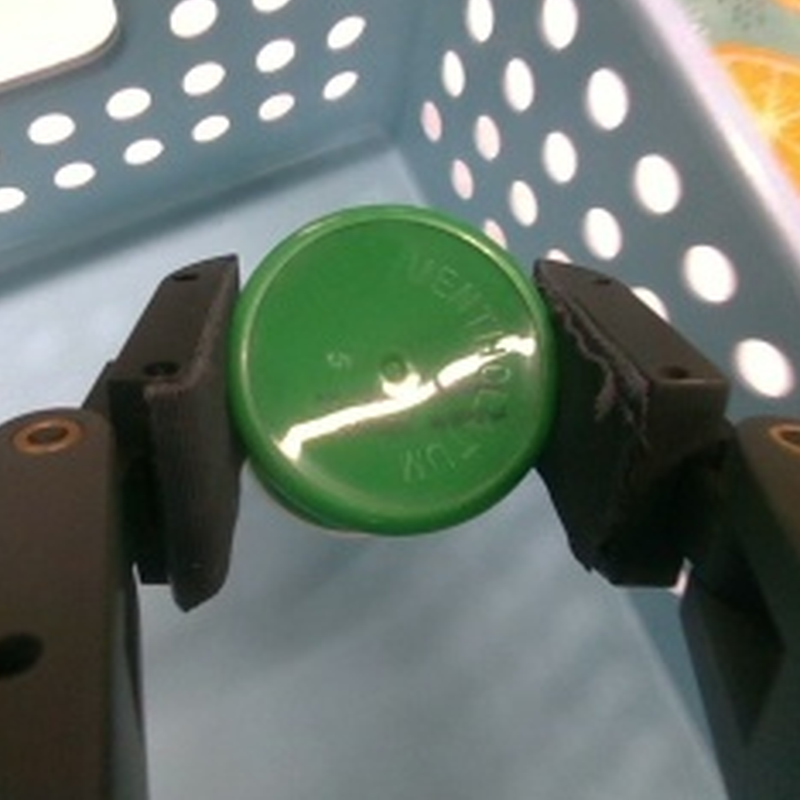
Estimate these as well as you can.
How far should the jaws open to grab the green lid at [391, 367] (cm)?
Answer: I'd say 4.2 cm.
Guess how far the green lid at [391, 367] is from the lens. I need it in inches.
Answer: Its depth is about 3.8 in.
